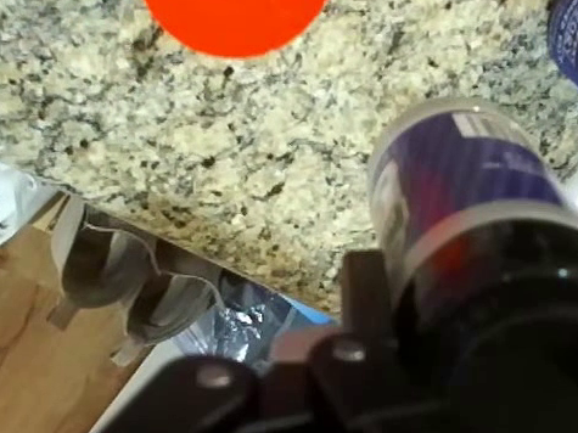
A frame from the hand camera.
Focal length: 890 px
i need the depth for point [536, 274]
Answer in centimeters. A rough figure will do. 13 cm
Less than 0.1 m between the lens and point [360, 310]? no
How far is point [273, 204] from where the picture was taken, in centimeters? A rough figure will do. 47 cm
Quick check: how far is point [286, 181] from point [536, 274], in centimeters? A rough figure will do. 33 cm
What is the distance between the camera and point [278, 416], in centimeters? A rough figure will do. 12 cm
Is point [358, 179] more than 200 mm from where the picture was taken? yes
